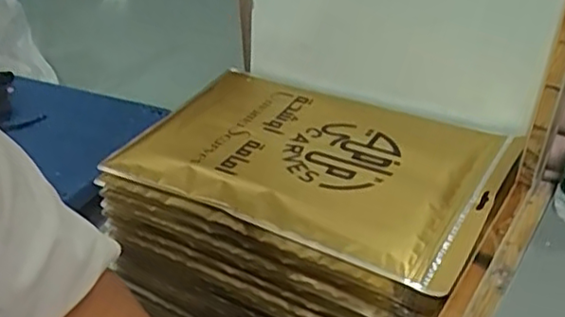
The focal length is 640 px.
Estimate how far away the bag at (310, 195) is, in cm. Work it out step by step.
Edges: (114, 151), (455, 282)
Real size ≈ 36.1 cm
Size in pixels = √((455 − 114)² + (282 − 151)²) = 365 px
Distance = focal length × real size ÷ size in pixels = 640 × 36.1 ÷ 365 = 63.3 cm
